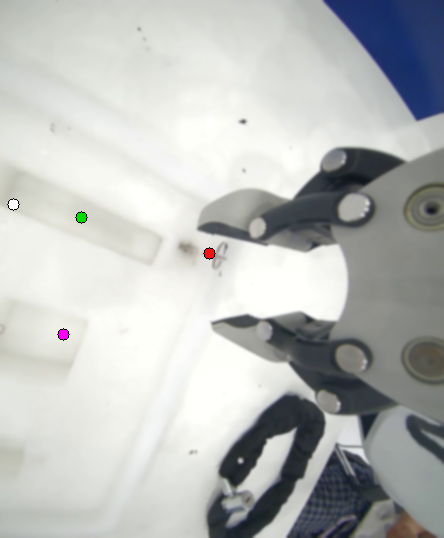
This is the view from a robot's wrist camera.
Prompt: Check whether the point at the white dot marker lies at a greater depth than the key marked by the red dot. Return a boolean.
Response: false

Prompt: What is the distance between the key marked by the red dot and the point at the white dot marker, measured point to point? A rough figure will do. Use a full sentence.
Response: The real-world distance between the key marked by the red dot and the point at the white dot marker is approximately 135 millimeters.

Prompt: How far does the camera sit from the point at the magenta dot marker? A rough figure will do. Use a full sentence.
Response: The camera sees the point at the magenta dot marker at a depth of 132 millimeters.

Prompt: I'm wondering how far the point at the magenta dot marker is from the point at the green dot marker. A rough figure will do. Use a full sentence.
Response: As the crow flies, the point at the green dot marker to the point at the magenta dot marker is 79 millimeters.

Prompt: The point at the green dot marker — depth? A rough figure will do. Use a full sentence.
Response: The point at the green dot marker appears at a camera distance of 124 millimeters.

